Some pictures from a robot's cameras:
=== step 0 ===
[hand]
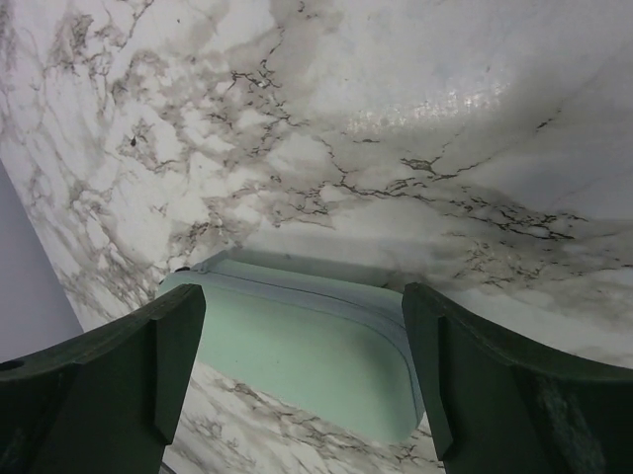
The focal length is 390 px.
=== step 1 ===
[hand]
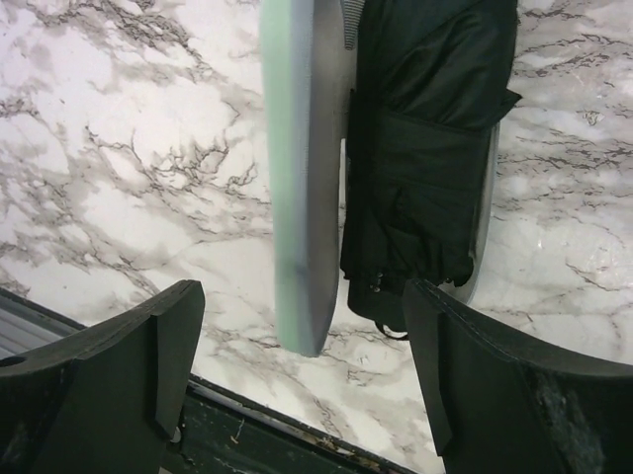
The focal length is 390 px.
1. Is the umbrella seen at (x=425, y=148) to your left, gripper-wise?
no
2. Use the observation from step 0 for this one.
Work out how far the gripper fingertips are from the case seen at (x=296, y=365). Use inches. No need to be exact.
Something like 2 inches.
